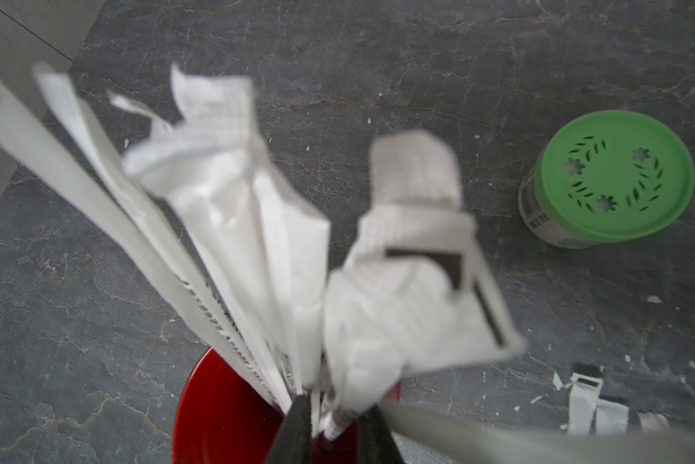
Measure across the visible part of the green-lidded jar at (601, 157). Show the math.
Real size ≈ 6.9 cm
Edges: (594, 112), (614, 242)
Size in the image = √((614 - 594)² + (242 - 112)²) = 132 px
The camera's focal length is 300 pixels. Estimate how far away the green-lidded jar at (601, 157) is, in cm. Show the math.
Distance = focal length × real size / size in the image = 300 × 6.9 / 132 = 15.7 cm
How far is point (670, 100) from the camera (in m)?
0.206
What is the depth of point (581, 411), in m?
0.187
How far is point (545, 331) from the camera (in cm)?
20.1
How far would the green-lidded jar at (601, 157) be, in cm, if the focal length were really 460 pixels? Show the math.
Distance = focal length × real size / size in the image = 460 × 6.9 / 132 = 24.0 cm
